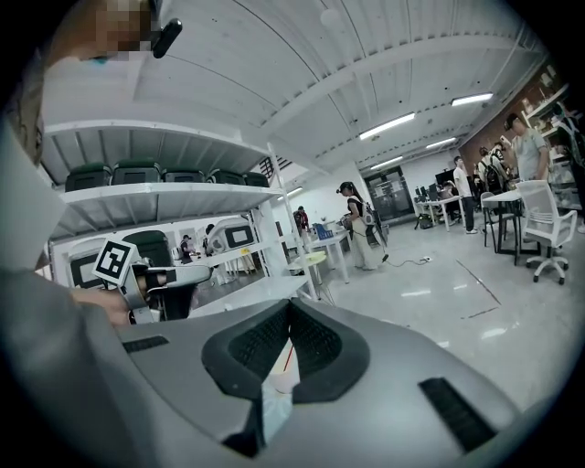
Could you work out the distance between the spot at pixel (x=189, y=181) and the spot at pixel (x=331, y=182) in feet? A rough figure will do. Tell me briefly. Around 15 feet.
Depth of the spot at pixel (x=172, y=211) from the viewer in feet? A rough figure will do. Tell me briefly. The camera is 3 feet from the spot at pixel (x=172, y=211).
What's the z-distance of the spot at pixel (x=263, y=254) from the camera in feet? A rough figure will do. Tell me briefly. Looks like 5 feet.
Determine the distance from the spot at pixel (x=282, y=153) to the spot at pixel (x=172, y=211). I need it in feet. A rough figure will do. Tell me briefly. About 8 feet, straight-line.
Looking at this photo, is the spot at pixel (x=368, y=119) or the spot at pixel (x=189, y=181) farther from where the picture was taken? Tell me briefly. I think the spot at pixel (x=368, y=119).
